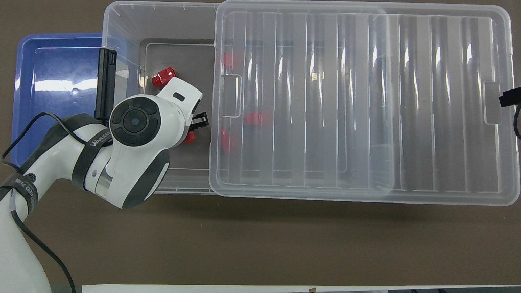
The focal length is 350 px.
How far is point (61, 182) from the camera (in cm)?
83.5
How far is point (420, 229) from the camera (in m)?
0.822
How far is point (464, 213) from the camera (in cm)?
82.9
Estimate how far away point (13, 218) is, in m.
0.421
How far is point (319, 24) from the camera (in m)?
0.701
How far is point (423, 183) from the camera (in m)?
0.656
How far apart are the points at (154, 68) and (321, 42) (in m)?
0.414
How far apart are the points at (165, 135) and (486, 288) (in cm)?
83.6
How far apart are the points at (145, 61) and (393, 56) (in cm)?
56.8
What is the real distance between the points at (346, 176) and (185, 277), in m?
0.446
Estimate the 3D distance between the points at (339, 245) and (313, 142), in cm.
30.8
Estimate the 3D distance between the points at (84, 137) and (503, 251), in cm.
94.3
